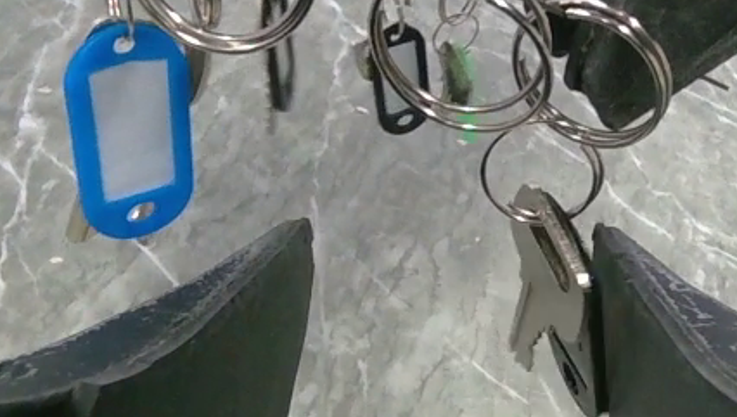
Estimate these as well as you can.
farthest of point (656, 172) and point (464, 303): Point (656, 172).
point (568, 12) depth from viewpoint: 0.093 m.
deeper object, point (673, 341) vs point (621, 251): Point (621, 251).
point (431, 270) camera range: 0.379 m.
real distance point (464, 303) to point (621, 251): 0.250 m.
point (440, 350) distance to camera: 0.345 m.
